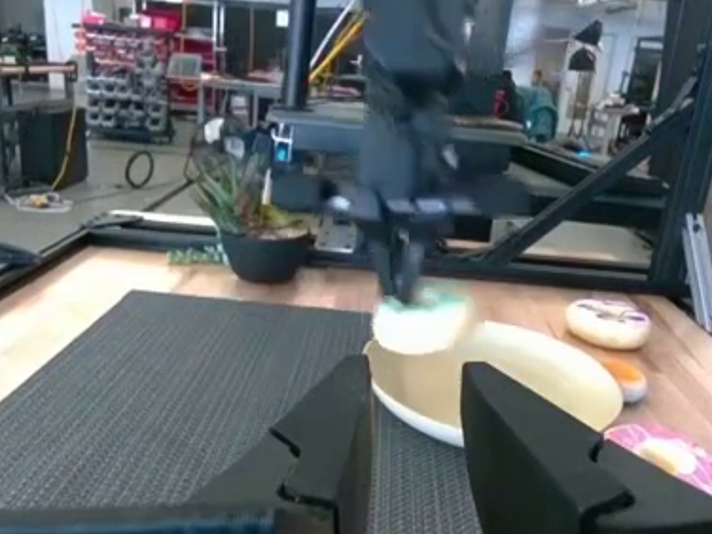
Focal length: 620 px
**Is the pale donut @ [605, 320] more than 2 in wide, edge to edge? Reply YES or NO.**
YES

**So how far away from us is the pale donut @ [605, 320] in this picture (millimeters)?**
563 mm

